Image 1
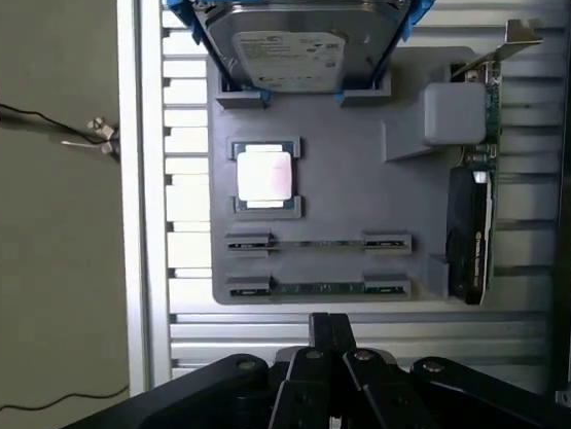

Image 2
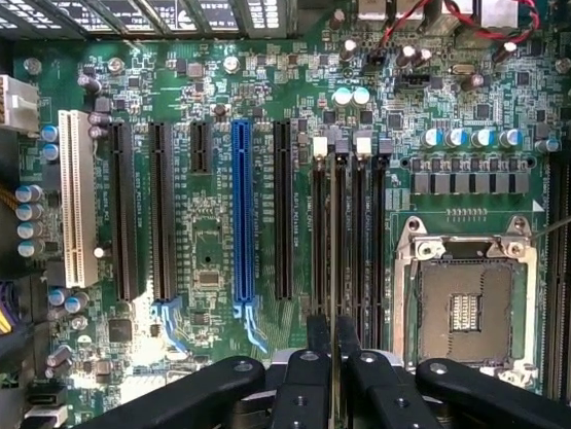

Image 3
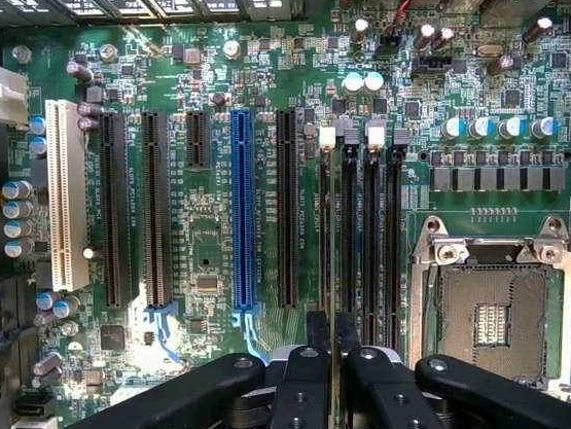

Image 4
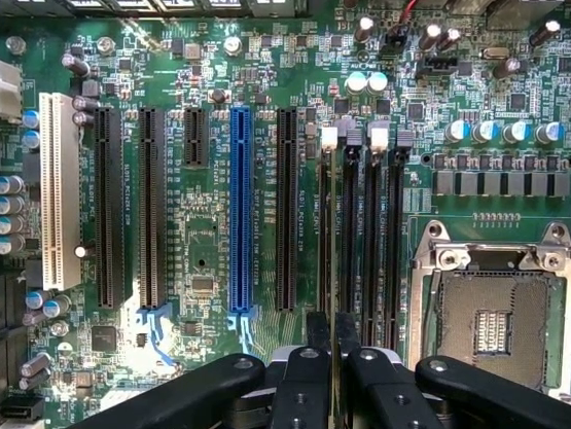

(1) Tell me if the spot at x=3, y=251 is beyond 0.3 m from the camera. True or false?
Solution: False
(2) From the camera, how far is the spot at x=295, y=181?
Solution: ~0.185 m
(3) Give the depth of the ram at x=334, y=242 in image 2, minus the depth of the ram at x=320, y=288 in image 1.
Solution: -0.120 m
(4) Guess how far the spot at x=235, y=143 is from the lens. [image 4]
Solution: ~0.181 m
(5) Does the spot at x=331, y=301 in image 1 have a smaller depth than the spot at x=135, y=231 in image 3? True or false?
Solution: False
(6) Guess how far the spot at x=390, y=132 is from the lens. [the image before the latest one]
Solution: ~0.188 m
